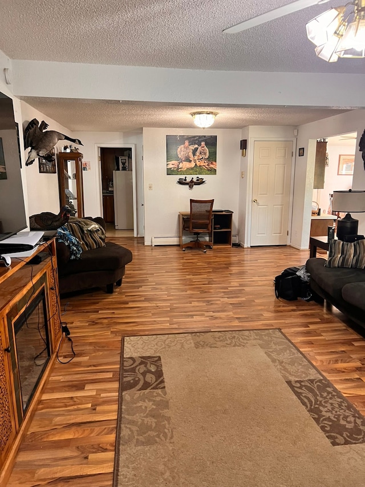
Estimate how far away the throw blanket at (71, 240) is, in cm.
357.2
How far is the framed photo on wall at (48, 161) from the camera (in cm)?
485.2
